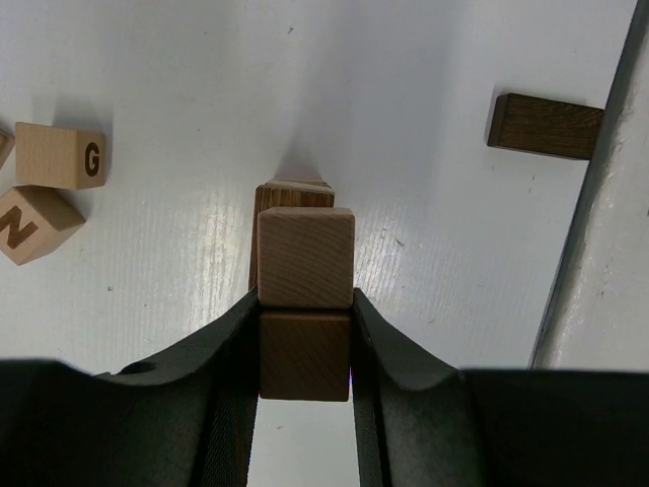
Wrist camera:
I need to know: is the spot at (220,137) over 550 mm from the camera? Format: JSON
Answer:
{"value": false}
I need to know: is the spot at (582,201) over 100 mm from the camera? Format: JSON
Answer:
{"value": true}
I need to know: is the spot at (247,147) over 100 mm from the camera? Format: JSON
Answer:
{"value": true}
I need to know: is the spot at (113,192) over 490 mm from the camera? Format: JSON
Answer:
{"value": false}
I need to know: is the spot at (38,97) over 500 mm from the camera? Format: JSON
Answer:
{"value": false}
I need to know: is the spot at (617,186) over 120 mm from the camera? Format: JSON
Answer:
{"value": true}
